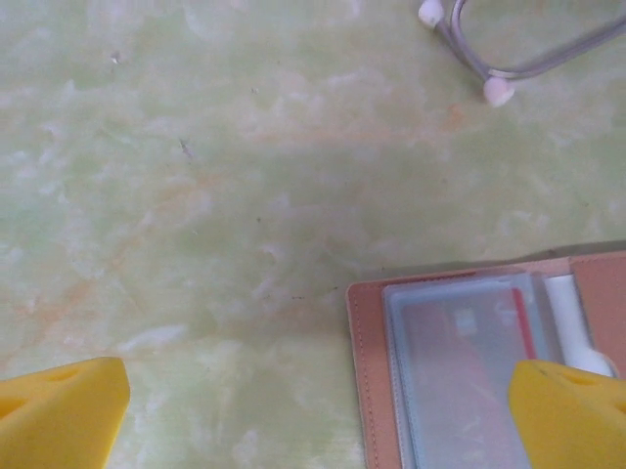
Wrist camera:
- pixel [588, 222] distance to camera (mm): 183
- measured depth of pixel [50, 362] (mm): 166
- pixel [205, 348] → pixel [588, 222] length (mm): 188
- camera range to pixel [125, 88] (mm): 191
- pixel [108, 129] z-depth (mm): 187
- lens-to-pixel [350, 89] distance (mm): 193
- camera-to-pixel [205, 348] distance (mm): 168
